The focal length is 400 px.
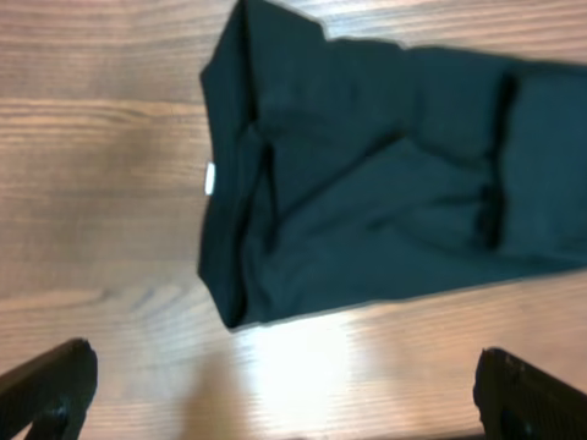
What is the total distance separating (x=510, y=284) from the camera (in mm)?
417

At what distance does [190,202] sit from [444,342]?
0.301 meters

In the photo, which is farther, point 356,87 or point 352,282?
point 352,282

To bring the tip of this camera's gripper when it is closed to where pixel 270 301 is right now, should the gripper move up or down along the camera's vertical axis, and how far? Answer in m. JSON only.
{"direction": "down", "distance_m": 0.041}

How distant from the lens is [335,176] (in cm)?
33.2

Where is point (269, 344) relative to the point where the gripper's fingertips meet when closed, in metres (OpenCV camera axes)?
(-0.021, 0.088, 0.295)

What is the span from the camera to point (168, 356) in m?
0.376

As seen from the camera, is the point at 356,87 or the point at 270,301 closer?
the point at 356,87

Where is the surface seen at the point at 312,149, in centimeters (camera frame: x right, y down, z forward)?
(1.5, -5.6, 32.0)

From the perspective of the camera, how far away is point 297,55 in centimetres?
28.1

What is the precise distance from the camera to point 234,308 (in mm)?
353

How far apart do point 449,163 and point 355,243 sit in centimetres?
10.8

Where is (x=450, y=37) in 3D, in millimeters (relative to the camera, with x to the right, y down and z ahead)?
(135, -157, 341)

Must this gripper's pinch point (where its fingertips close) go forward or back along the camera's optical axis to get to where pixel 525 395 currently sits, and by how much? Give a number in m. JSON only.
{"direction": "back", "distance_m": 0.019}

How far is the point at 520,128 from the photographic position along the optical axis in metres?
0.346

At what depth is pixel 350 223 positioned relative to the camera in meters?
0.355

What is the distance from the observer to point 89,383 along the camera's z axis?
93mm

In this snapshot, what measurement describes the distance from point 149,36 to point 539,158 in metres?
0.346

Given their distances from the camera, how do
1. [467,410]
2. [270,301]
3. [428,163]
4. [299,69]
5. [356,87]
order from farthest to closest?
[467,410] → [270,301] → [428,163] → [356,87] → [299,69]

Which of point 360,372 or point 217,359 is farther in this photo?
point 360,372

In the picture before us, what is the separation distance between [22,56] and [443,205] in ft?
1.213

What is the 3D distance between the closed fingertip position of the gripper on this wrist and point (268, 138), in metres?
0.240

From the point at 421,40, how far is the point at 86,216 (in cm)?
32.0

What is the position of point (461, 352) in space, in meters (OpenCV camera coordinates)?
(0.182, 0.144, 0.430)

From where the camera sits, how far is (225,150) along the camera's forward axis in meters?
0.331

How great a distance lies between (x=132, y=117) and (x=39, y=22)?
9.2 cm

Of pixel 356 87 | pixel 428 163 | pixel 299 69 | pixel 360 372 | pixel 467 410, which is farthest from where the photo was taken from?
pixel 467 410
